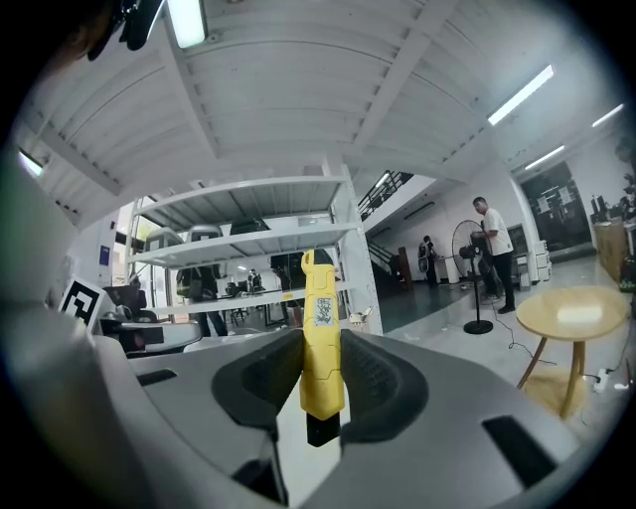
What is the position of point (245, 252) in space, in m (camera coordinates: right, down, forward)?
(-0.733, -0.047, 1.381)

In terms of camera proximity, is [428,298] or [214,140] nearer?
[214,140]

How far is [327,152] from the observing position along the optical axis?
1.797m

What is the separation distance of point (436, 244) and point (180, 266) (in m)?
5.705

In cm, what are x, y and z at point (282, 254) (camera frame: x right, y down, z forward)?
(-42.0, -3.1, 162.1)

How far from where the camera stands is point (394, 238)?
5430 millimetres

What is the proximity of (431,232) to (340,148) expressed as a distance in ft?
12.569

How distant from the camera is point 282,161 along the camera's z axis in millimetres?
1773

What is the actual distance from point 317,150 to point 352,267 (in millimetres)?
1670

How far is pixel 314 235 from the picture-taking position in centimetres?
121.0

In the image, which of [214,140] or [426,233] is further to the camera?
[426,233]

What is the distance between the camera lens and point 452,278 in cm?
343.7

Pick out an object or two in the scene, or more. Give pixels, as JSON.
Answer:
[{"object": "yellow utility knife", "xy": [321, 338]}]

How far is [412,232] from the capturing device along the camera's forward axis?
182.56 inches

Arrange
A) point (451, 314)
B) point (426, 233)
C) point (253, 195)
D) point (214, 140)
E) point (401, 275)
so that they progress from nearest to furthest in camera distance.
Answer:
point (253, 195) < point (214, 140) < point (451, 314) < point (426, 233) < point (401, 275)

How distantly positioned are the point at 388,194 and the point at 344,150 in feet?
10.940

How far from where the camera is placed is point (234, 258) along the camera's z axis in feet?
4.913

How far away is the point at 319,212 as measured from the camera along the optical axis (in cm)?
177.2
